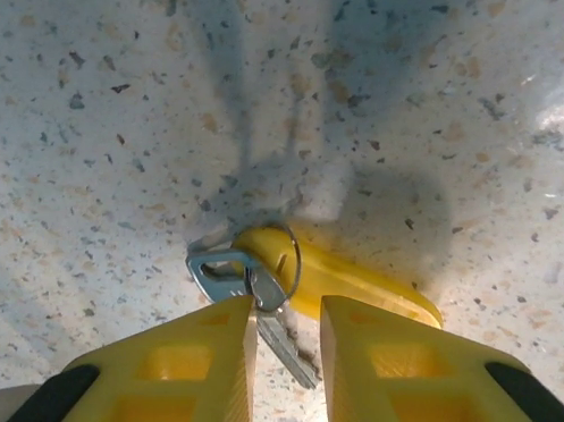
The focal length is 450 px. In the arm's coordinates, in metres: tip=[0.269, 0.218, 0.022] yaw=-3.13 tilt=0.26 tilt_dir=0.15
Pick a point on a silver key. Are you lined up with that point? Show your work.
Silver key: at (283, 329)
Where the gripper would land: (296, 294)
Error right in the image ≈ -0.004 m
Error up in the image ≈ -0.017 m
Image right, in the arm's axes = (cos(yaw), sin(yaw)) = (cos(-3.13), sin(-3.13)) = (-1.000, -0.012)
Image up, in the arm's axes = (-sin(yaw), cos(yaw)) = (0.012, -1.000)
Move = error right · image right + error up · image up = -0.004 · (-1.000, -0.012) + (-0.017) · (0.012, -1.000) = (0.004, 0.017) m
Target = tip + move = (0.269, 0.218) + (0.004, 0.017) = (0.273, 0.235) m
Length of the move = √(0.004² + 0.017²) = 0.017 m
Lined up (within 0.02 m)? 0.017 < 0.02, so yes
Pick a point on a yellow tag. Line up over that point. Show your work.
Yellow tag: at (348, 277)
Where the gripper would land: (296, 294)
Error right in the image ≈ 0.011 m
Error up in the image ≈ 0.005 m
Image right, in the arm's axes = (cos(yaw), sin(yaw)) = (cos(-3.13), sin(-3.13)) = (-1.000, -0.012)
Image up, in the arm's axes = (-sin(yaw), cos(yaw)) = (0.012, -1.000)
Move = error right · image right + error up · image up = 0.011 · (-1.000, -0.012) + 0.005 · (0.012, -1.000) = (-0.011, -0.005) m
Target = tip + move = (0.269, 0.218) + (-0.011, -0.005) = (0.258, 0.213) m
Length of the move = √((-0.011)² + (-0.005)²) = 0.012 m
Already lined up (within 0.02 m)? 0.012 < 0.02, so yes
